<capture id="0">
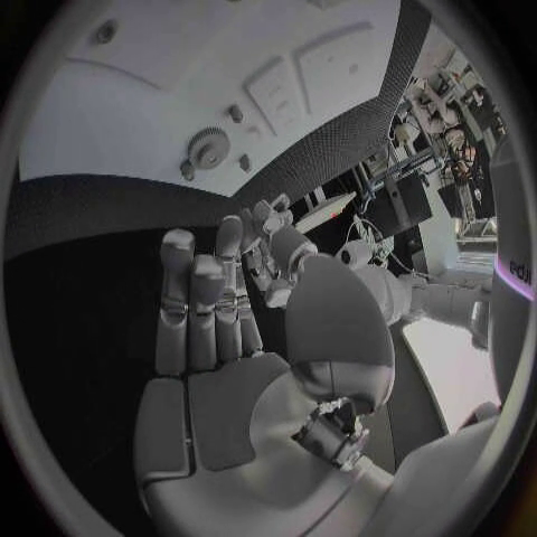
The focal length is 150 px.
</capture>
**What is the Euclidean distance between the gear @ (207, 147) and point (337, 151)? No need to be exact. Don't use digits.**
thirty-nine centimetres

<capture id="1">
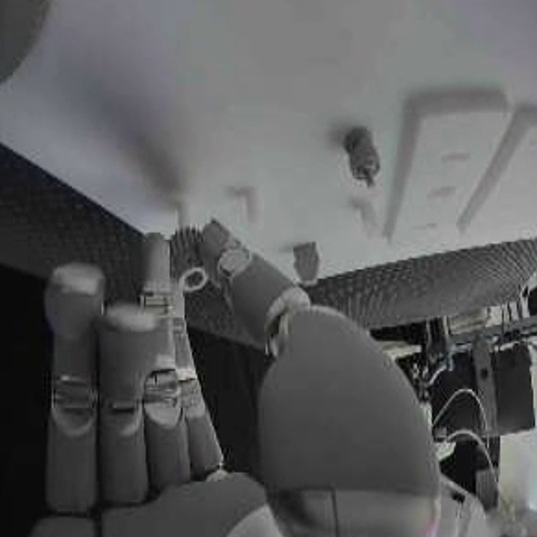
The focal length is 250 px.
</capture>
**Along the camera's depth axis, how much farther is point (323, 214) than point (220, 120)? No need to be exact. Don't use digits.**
seven centimetres

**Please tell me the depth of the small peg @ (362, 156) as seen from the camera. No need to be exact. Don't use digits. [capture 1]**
eleven centimetres

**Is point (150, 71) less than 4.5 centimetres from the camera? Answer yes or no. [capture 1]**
no

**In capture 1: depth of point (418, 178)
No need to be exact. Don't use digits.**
thirteen centimetres

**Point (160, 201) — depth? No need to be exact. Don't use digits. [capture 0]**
twenty-three centimetres

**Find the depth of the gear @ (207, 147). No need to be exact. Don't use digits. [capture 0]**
seventeen centimetres

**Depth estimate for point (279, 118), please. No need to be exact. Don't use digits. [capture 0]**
nineteen centimetres

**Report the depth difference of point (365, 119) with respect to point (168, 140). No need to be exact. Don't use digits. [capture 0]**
eleven centimetres

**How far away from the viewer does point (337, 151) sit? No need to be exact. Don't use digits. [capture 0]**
thirty-seven centimetres

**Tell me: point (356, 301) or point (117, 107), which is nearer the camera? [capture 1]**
point (117, 107)

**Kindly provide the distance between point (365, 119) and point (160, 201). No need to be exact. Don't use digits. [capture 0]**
forty-seven centimetres

